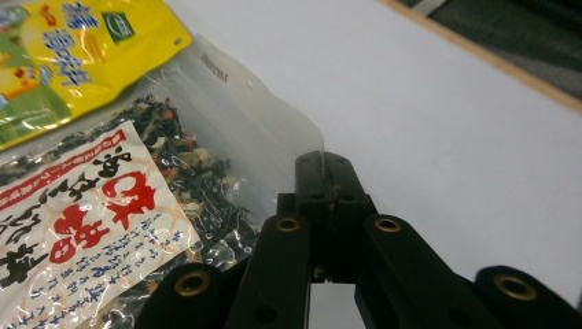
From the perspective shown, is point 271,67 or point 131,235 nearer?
point 131,235

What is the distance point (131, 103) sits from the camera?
227 mm

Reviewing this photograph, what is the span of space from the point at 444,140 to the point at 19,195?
0.977 ft

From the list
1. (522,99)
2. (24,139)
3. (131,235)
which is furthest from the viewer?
(522,99)

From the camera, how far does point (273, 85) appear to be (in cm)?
24.8

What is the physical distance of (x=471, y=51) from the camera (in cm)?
28.0

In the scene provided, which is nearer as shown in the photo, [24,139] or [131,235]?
[131,235]

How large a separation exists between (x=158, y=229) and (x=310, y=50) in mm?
195

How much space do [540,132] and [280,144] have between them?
211 mm

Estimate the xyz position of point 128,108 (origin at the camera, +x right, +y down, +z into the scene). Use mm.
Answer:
(-122, -41, 223)

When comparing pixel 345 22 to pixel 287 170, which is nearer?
pixel 287 170

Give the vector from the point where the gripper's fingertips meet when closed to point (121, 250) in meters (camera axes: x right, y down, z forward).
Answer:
(-0.107, 0.044, 0.060)

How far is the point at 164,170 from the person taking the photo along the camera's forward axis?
196 mm

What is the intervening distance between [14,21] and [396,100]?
0.314 meters

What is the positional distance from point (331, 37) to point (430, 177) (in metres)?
0.155

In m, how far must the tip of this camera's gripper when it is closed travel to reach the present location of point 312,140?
0.113

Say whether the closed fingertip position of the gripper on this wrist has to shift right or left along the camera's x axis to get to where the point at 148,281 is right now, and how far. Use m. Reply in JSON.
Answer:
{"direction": "left", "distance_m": 0.088}

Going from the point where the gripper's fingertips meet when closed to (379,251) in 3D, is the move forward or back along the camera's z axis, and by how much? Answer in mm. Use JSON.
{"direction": "back", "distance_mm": 48}

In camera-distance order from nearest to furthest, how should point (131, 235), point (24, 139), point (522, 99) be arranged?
point (131, 235)
point (24, 139)
point (522, 99)

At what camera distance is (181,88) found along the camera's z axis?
240mm

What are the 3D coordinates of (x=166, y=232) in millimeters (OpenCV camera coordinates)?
(-74, 41, 177)

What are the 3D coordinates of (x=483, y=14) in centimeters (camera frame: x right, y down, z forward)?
(84.9, -65.8, 129.9)

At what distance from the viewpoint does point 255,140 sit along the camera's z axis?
0.720 ft

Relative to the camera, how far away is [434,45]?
0.279m

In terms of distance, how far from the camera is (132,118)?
217 mm

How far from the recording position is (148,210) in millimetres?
183

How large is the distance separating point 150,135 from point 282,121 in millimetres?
95
